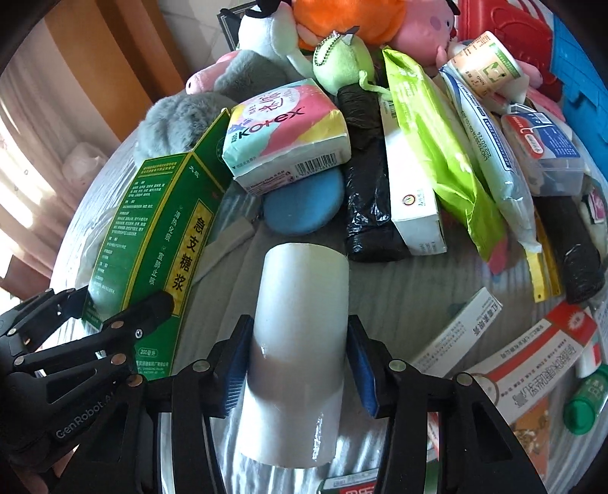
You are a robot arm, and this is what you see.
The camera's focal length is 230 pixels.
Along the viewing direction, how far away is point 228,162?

Approximately 12.1 cm.

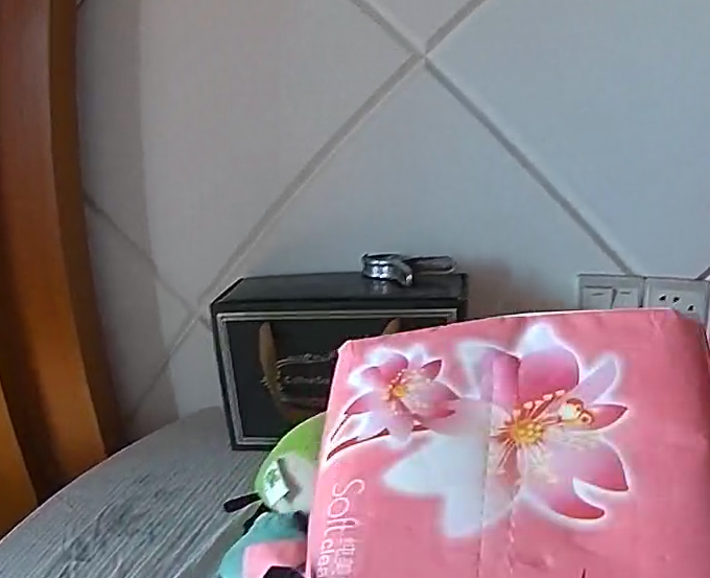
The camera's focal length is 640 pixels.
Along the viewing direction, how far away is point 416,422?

Approximately 12.5 cm.

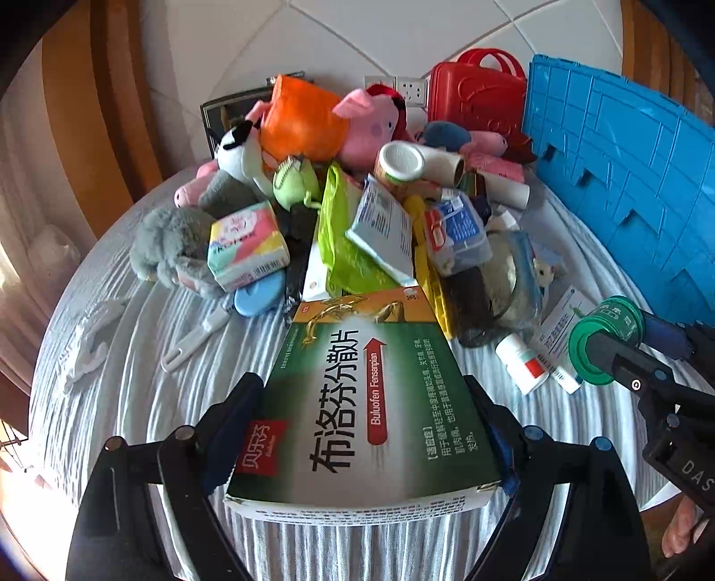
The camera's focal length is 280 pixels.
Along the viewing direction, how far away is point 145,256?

Approximately 25.8 cm.

